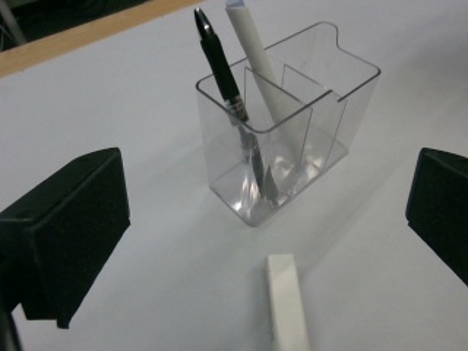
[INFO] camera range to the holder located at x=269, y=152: 0.18 m
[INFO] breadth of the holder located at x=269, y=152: 0.14 m
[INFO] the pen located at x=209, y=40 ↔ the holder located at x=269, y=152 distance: 0.07 m
